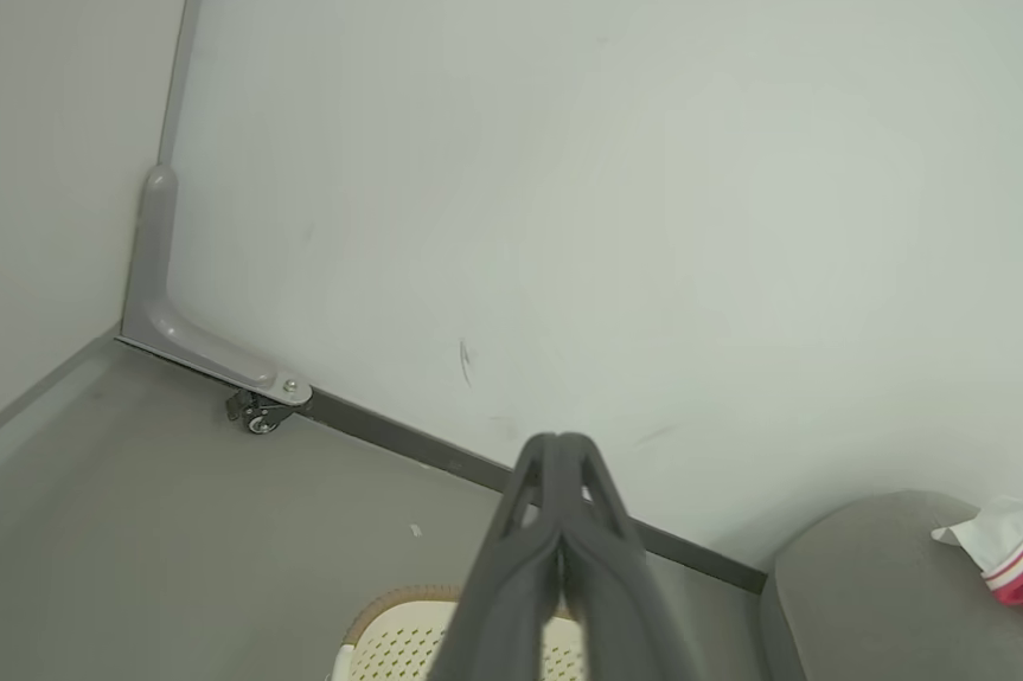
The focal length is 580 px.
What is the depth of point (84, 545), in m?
0.473
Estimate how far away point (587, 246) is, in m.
0.591
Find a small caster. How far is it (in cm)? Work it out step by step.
Location: (256, 412)
Edges: (225, 403), (280, 422)
Apparent span = sqrt((280 - 225)^2 + (422 - 403)^2) = 58 px
Actual span: about 6.1 cm
Distance from the camera = focal length * actual span / apparent span = 580 * 6.1 / 58 = 61.0 cm
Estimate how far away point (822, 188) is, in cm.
55.5
